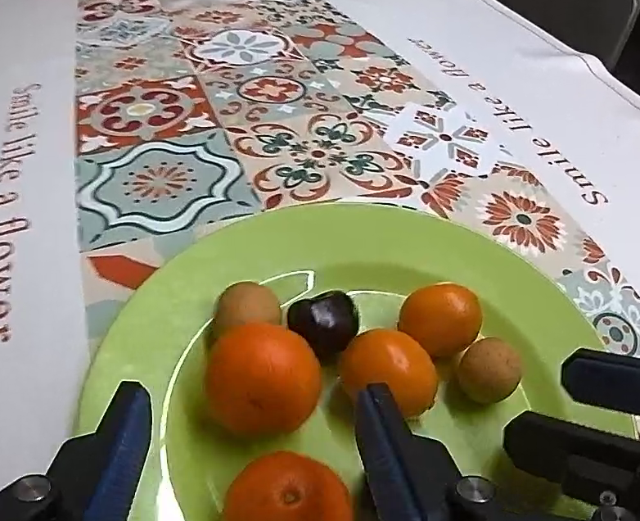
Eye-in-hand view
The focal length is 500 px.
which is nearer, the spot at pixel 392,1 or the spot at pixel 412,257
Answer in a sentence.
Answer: Out of the spot at pixel 392,1 and the spot at pixel 412,257, closest to the camera is the spot at pixel 412,257.
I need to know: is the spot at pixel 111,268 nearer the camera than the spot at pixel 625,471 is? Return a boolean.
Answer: false
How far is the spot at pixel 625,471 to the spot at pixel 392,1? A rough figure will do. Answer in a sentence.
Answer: Measured in 3D, the distance from the spot at pixel 625,471 to the spot at pixel 392,1 is 61 centimetres.
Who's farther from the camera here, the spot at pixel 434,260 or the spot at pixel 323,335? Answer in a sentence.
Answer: Checking the spot at pixel 434,260 against the spot at pixel 323,335, the farther from the camera turns out to be the spot at pixel 434,260.
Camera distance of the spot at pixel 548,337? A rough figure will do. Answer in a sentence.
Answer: The distance between the lens and the spot at pixel 548,337 is 21 centimetres.
